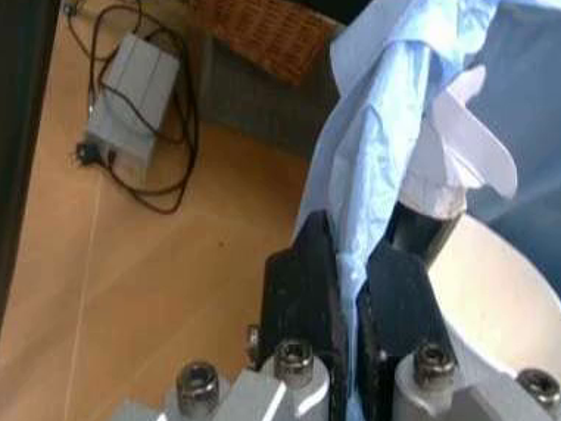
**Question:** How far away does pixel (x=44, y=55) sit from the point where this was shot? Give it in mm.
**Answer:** 346 mm.

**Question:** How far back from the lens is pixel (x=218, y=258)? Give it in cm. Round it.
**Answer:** 104 cm.

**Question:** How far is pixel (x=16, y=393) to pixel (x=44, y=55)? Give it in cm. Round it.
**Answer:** 59 cm.

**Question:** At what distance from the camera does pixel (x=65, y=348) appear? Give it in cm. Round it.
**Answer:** 84 cm.

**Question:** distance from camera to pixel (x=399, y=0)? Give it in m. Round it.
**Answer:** 0.14 m.

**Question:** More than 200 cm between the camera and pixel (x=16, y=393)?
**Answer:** No.

